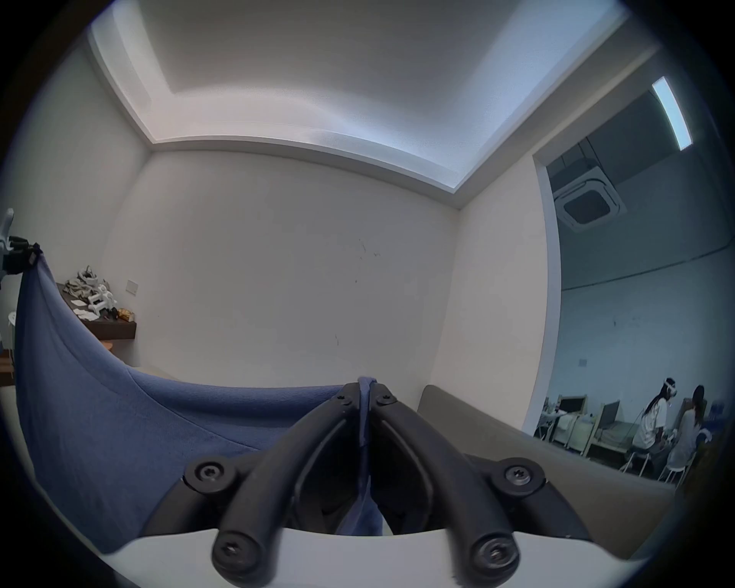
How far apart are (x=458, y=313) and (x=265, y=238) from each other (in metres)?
1.358

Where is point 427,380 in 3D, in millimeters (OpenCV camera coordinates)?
(414, 591, 1384)

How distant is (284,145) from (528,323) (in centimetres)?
184.2

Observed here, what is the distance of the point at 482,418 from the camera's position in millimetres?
752

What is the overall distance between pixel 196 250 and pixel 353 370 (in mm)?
1380

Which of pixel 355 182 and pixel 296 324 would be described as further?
pixel 355 182

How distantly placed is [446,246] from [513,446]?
1.355 metres

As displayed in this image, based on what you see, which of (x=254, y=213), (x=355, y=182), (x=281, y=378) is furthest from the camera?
(x=355, y=182)

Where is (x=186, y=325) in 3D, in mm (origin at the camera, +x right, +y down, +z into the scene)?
(-1249, 218, 1146)

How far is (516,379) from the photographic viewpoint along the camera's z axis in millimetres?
710

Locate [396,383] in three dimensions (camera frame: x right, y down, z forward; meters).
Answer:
(0.187, 0.586, 1.345)

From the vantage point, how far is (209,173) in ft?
4.230

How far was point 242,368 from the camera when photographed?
1187 millimetres

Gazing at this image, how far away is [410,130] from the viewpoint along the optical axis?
129.8 cm

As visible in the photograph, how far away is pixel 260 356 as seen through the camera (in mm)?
1220

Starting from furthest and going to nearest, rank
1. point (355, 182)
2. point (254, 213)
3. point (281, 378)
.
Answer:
point (355, 182) → point (254, 213) → point (281, 378)

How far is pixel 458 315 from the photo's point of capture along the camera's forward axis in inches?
51.27

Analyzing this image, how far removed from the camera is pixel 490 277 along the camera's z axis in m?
1.078

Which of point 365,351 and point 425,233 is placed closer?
point 365,351

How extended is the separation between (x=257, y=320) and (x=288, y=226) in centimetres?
65.0

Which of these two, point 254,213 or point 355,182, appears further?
point 355,182

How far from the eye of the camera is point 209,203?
50.03 inches

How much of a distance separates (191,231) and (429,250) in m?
1.778
